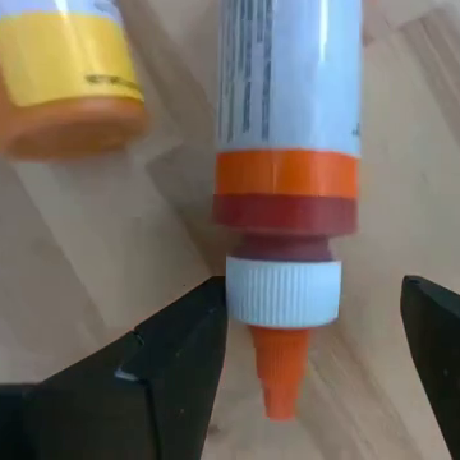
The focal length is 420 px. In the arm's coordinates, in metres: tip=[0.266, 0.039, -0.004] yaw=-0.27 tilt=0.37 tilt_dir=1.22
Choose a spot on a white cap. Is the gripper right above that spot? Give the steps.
White cap: pixel (281, 290)
Where the gripper would land: (326, 300)
Error right in the picture ≈ -0.013 m
Error up in the picture ≈ 0.005 m
Picture right, in the arm's axes = (cos(yaw), sin(yaw)) = (cos(-0.27), sin(-0.27)) = (0.964, -0.267)
Picture up, in the arm's axes = (-sin(yaw), cos(yaw)) = (0.267, 0.964)
Move = error right × picture right + error up × picture up = -0.013 × (0.964, -0.267) + 0.005 × (0.267, 0.964) = (-0.011, 0.008) m
Target = tip + move = (0.266, 0.039) + (-0.011, 0.008) = (0.255, 0.047) m
Length of the move = √((-0.011)² + 0.008²) = 0.014 m
Lined up (within 0.02 m)? 0.014 < 0.02, so yes
